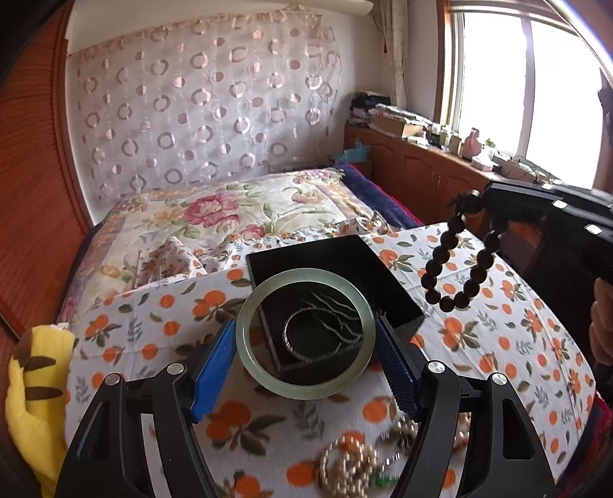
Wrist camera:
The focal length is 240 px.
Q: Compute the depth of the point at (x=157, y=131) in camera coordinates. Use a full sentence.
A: The camera is separated from the point at (x=157, y=131) by 138.6 cm.
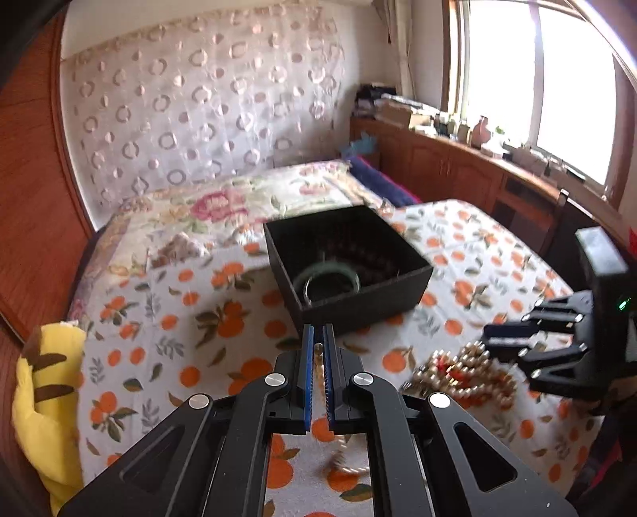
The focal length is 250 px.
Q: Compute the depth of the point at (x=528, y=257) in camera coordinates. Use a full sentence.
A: The camera is separated from the point at (x=528, y=257) by 30.6 cm.
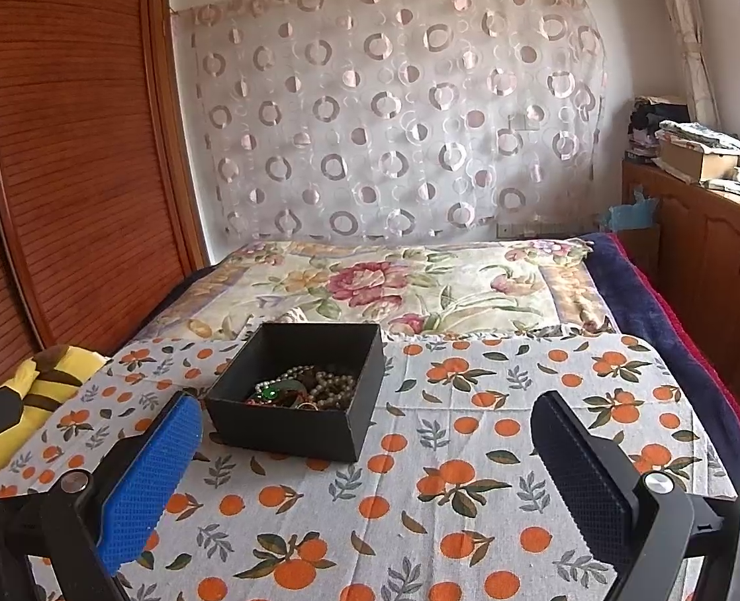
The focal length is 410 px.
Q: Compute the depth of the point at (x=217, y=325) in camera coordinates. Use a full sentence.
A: The camera is separated from the point at (x=217, y=325) by 105.8 cm.
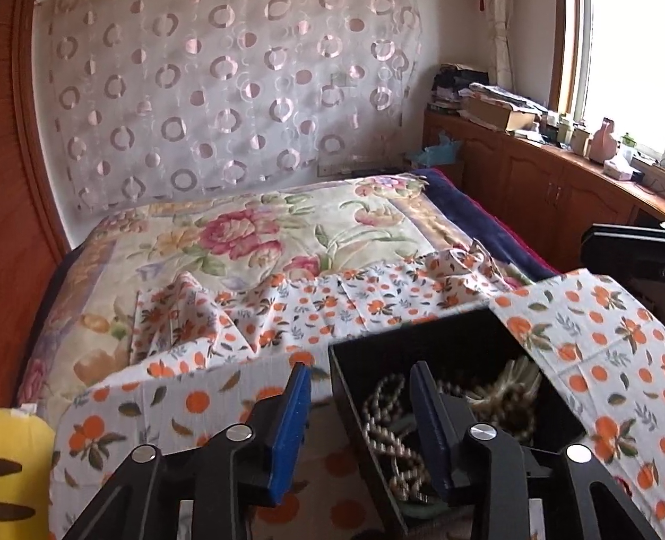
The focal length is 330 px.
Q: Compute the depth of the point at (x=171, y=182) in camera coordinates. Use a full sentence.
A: The camera is separated from the point at (x=171, y=182) by 176.6 cm.
